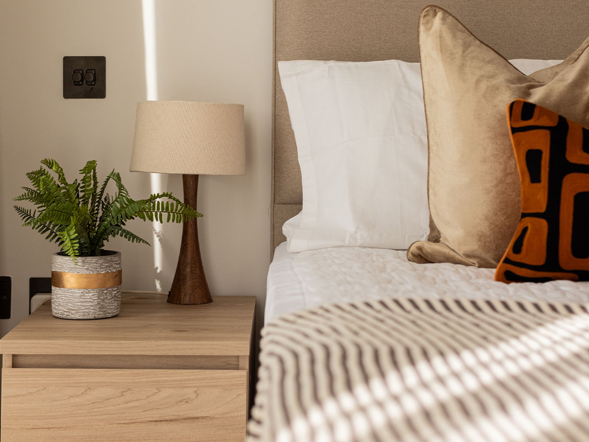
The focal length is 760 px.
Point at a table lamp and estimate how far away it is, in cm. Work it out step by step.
Position in the image: (189, 158)
Edge pixels: (188, 101), (191, 303)
Size in pixels = √((191 - 188)² + (303 - 101)²) = 202 px
Actual size ≈ 41.1 cm
Distance from the camera = focal length × actual size / size in pixels = 760 × 41.1 / 202 = 154.6 cm
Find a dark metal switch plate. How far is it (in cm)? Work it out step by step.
Position in the image: (85, 77)
Edge pixels: (64, 79), (106, 75)
Size in pixels = √((106 - 64)² + (79 - 75)²) = 42 px
Actual size ≈ 9.9 cm
Distance from the camera = focal length × actual size / size in pixels = 760 × 9.9 / 42 = 179.1 cm
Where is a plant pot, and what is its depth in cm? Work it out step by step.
Position in the image: (86, 286)
Edge pixels: (51, 295), (120, 276)
Size in pixels = √((120 - 51)² + (295 - 276)²) = 72 px
Actual size ≈ 14.2 cm
Distance from the camera = focal length × actual size / size in pixels = 760 × 14.2 / 72 = 149.9 cm
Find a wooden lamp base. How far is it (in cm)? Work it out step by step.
Position in the image: (190, 257)
Edge pixels: (189, 303), (190, 175)
Size in pixels = √((190 - 189)² + (303 - 175)²) = 128 px
Actual size ≈ 28.0 cm
Distance from the camera = focal length × actual size / size in pixels = 760 × 28.0 / 128 = 166.2 cm
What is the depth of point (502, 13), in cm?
173.3
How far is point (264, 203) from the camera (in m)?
1.815
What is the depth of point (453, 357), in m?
0.890
